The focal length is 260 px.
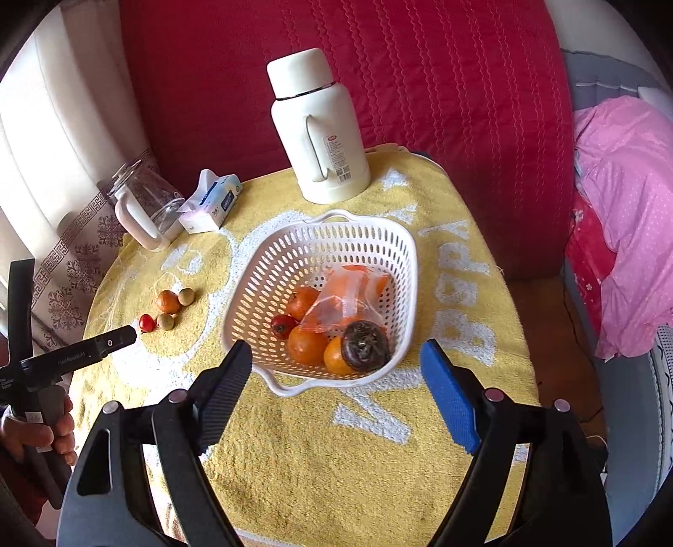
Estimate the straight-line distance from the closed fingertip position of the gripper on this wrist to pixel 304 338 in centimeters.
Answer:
10.7

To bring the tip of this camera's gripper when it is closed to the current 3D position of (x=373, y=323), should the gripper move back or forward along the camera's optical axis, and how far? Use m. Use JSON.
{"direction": "forward", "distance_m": 0.078}

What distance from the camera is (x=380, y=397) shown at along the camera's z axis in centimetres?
21.1

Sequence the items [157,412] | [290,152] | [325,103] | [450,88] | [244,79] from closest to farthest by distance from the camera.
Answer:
[157,412]
[325,103]
[290,152]
[450,88]
[244,79]

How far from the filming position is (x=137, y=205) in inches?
15.43

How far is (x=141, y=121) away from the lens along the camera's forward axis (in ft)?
2.533

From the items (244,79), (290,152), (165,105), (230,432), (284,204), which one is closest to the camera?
(230,432)

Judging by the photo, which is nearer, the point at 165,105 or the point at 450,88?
the point at 450,88

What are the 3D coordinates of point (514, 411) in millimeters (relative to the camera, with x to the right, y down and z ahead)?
(60, 45, 61)

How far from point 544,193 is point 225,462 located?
1158mm

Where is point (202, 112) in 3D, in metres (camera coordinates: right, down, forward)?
(-0.509, -0.636, 0.764)

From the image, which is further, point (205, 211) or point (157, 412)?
point (205, 211)

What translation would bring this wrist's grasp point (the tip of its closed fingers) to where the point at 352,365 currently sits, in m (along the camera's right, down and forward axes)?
(0.013, 0.033, 0.062)

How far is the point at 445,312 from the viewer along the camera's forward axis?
24.5 cm

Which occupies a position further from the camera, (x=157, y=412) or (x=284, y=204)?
(x=284, y=204)

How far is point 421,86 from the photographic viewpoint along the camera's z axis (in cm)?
62.9

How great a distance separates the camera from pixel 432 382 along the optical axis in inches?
3.98

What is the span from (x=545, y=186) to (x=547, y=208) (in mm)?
92

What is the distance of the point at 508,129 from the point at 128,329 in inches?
41.40

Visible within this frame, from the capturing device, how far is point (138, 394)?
0.886ft

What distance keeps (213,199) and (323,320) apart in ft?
1.169

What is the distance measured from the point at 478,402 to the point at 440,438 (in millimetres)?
145

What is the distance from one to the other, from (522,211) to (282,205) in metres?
0.884

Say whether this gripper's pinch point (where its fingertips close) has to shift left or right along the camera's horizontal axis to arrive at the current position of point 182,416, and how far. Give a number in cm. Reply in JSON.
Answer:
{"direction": "left", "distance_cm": 5.0}

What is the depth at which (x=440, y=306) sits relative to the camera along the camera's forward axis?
25.0 centimetres

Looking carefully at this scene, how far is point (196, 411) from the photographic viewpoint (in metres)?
0.068

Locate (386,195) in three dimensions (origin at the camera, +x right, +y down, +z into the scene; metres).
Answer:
(0.083, -0.125, 0.384)
